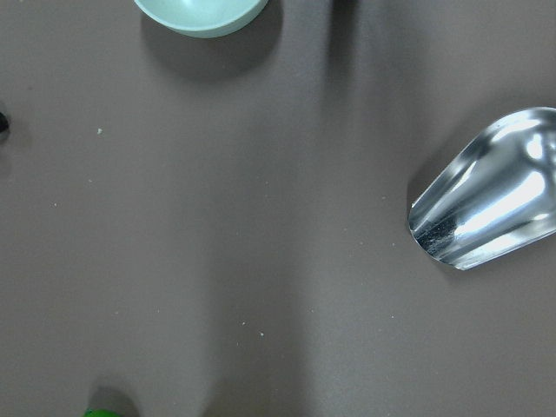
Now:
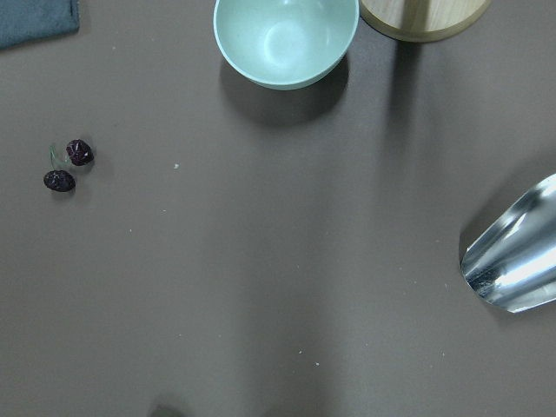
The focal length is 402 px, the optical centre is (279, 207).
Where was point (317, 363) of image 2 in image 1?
[262, 333]
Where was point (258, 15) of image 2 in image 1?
out of view
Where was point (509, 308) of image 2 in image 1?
[458, 265]
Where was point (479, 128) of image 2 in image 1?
[426, 71]
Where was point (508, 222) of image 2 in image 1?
[458, 170]
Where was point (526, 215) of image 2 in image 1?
[476, 162]
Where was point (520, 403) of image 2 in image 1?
[474, 362]
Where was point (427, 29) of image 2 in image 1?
out of view
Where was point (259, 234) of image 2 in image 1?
[194, 200]
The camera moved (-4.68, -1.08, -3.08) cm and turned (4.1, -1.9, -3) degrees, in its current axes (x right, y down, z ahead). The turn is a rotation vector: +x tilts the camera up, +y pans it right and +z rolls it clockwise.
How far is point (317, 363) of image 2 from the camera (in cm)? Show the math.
In image 1: (262, 333)
Lens distortion: small
With the camera's turn undone = (262, 333) rotated by (-4.1, 1.9, 3) degrees = (268, 364)
Disparity in x = 268 − 317 = -49 px
Pixels from centre = 268 − 279 = -11 px
Depth = (focal length × move right − pixels from centre × move ahead) / disparity = (402 × (-4.68) − (-11) × (-3.08)) / (-49) = (-1881.36 − 33.88) / (-49) = -1915.24 / (-49) = 39.1 cm
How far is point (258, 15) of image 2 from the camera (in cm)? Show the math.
In image 1: out of view, so can't triangulate
Depth by eye ≈ 40.9 cm
